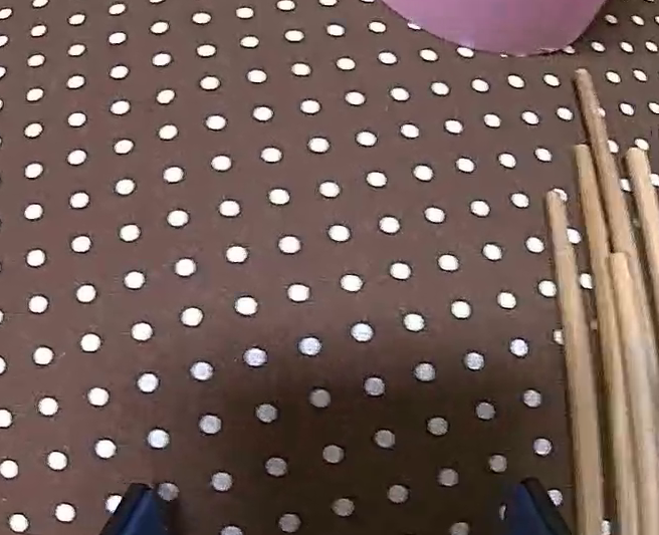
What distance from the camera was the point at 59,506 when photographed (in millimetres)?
114

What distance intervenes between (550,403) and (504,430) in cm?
1.3

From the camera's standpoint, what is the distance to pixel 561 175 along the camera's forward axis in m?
0.152

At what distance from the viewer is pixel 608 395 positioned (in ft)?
0.442

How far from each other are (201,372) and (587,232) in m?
0.100

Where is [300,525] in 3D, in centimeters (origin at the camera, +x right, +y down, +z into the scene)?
(-0.6, 5.3, 11.9)

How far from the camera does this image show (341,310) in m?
0.134

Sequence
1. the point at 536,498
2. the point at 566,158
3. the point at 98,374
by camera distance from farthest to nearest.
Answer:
the point at 566,158, the point at 98,374, the point at 536,498

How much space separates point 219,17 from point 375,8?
0.140 feet

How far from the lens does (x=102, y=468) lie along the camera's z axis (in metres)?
0.118

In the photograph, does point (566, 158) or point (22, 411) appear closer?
point (22, 411)

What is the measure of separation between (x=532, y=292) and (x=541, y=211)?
22 mm

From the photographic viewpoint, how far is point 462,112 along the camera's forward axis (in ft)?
0.506

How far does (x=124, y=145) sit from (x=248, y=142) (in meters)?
0.030

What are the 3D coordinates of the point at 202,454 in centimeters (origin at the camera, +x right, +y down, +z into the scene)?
(-2.6, 3.8, 12.1)

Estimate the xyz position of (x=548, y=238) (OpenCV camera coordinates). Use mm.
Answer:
(54, -8, 146)

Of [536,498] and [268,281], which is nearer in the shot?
[536,498]

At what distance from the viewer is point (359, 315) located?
134 millimetres

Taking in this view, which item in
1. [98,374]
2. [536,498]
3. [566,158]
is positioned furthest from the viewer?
[566,158]

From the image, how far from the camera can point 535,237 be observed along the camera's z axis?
0.479 feet

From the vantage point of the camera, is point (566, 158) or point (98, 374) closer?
point (98, 374)

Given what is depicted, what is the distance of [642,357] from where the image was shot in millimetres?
136

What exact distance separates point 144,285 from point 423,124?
77 mm
